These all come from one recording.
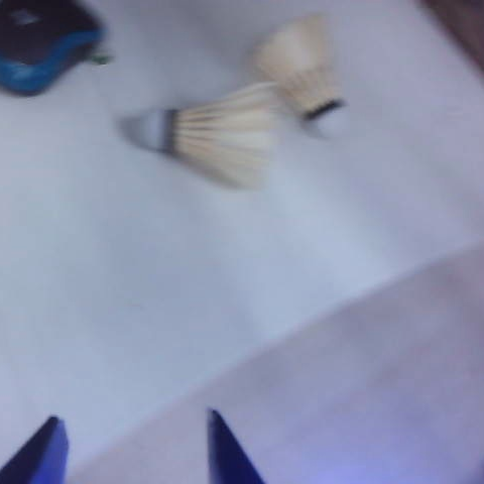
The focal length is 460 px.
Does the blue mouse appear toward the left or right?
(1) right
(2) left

(2)

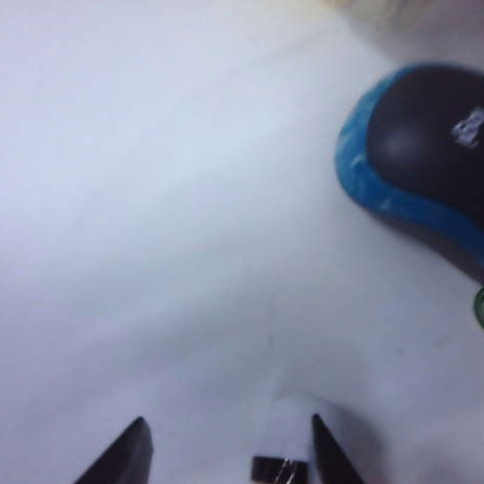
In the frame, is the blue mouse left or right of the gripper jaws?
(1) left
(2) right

(2)

